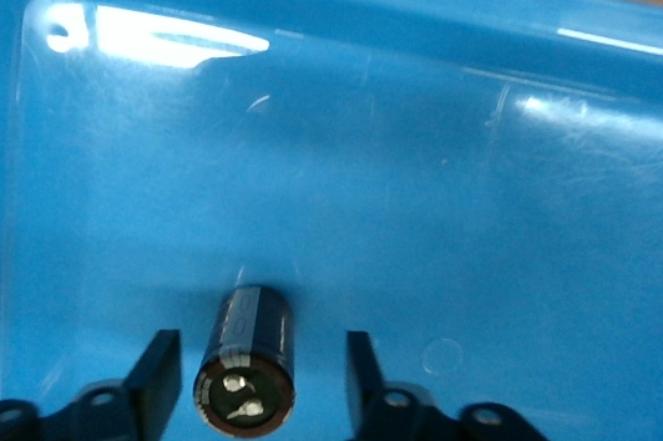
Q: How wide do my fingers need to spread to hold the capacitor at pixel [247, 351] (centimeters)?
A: 2.7 cm.
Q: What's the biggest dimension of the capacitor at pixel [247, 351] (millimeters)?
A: 52 mm.
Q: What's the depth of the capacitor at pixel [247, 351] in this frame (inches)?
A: 5.5 in.
